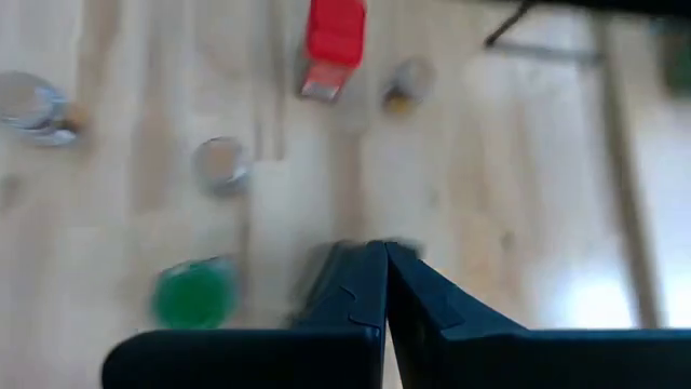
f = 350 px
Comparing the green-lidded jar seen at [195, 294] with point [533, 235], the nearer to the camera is the green-lidded jar seen at [195, 294].
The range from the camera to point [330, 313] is 2.5 inches.
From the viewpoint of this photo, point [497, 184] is 15.9 inches away.
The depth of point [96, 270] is 11.1 inches.
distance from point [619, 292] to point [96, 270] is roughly 22.1 inches
